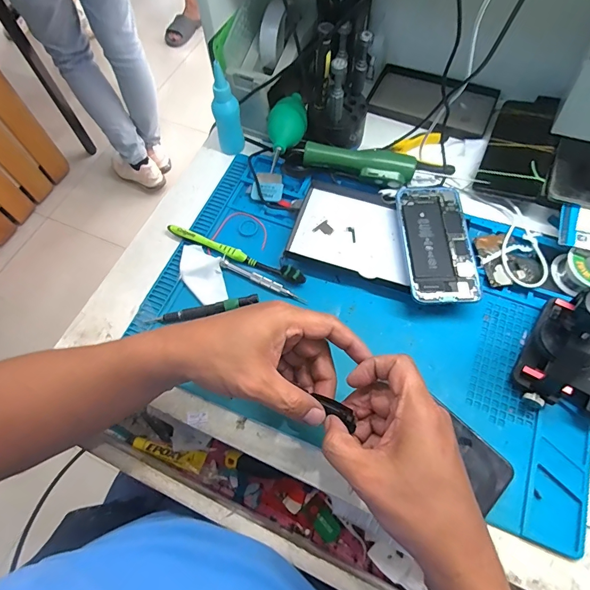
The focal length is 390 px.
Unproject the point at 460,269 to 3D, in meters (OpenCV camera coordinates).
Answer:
(0.179, -0.027, 0.425)

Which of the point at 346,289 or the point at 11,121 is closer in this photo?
the point at 346,289

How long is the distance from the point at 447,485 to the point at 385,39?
58.1 cm

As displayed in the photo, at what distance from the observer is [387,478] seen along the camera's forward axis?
257 mm

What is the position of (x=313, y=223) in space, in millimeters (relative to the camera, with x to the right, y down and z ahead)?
(23, -87, 475)

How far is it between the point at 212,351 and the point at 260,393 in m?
0.05

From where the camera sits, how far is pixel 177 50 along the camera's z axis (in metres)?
1.84

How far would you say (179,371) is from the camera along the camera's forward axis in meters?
0.30

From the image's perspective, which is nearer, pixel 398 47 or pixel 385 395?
pixel 385 395

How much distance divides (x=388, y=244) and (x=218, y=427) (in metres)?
0.28

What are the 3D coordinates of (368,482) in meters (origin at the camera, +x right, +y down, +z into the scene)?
(0.049, 0.125, 0.260)

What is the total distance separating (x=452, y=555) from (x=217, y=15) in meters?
0.57

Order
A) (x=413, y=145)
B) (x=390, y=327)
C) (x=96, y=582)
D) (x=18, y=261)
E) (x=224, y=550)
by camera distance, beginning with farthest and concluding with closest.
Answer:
1. (x=18, y=261)
2. (x=413, y=145)
3. (x=390, y=327)
4. (x=224, y=550)
5. (x=96, y=582)

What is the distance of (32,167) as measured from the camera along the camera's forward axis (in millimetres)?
1407

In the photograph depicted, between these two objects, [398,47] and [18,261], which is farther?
[18,261]

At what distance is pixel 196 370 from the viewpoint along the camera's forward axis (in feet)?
0.98

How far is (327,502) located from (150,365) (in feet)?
0.90

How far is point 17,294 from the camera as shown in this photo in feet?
4.49

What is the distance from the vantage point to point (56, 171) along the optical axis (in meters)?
1.50

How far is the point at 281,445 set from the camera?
0.38 meters

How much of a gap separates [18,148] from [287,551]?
5.100 feet

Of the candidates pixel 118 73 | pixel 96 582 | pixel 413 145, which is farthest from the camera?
pixel 118 73

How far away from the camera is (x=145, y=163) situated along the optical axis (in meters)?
1.40
